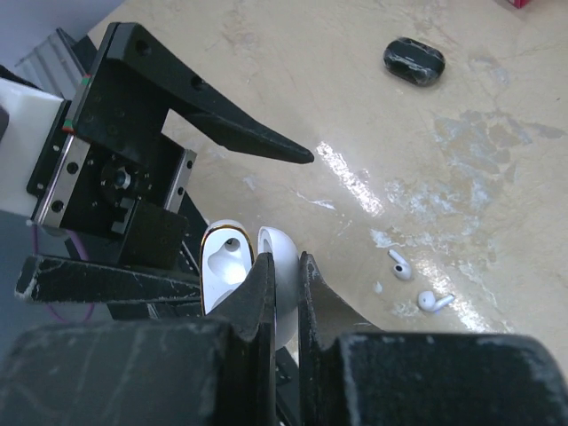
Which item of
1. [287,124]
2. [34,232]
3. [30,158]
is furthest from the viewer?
[34,232]

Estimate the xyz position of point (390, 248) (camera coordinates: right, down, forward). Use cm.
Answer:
(9.8, 3.0, 34.1)

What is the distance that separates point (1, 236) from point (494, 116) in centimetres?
62.7

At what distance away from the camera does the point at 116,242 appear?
7.86 inches

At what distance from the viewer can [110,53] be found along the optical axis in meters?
0.166

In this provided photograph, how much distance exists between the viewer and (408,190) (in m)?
0.352

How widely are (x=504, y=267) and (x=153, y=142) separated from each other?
305mm

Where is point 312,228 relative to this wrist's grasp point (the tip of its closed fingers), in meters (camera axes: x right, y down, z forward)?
(0.024, -0.007, 0.219)

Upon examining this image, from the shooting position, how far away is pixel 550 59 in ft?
1.142

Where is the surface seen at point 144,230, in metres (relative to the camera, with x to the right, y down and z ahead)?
(-0.088, 0.007, 0.209)

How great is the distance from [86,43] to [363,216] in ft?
1.725

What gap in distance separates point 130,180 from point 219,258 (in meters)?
0.098

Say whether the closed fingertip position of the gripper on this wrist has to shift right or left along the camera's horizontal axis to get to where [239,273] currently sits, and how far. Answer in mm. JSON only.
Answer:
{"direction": "left", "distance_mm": 21}

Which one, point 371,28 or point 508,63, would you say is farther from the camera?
point 371,28

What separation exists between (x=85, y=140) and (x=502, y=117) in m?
0.364

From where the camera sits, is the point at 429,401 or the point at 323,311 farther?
the point at 323,311

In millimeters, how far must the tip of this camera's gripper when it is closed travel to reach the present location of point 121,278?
91

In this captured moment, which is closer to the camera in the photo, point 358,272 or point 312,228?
point 358,272

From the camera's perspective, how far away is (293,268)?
5.31 inches

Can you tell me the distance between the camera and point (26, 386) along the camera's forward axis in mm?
30

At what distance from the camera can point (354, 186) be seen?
368mm

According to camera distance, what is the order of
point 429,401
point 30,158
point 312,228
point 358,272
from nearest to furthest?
point 429,401 → point 30,158 → point 358,272 → point 312,228

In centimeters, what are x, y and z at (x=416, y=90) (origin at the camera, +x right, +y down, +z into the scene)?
(13.7, -13.9, 37.7)

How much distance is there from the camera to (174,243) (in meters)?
0.236

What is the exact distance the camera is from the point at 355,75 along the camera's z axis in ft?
1.322

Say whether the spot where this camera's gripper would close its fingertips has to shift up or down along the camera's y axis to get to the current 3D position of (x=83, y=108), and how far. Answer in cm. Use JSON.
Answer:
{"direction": "up", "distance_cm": 7.0}

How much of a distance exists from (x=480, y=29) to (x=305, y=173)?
24.7 centimetres
